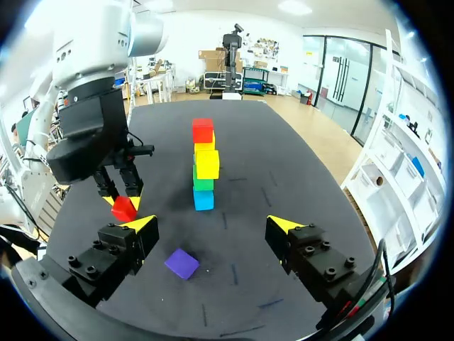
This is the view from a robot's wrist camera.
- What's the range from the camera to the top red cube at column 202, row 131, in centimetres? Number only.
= 21.7
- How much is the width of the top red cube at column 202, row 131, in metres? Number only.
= 0.031
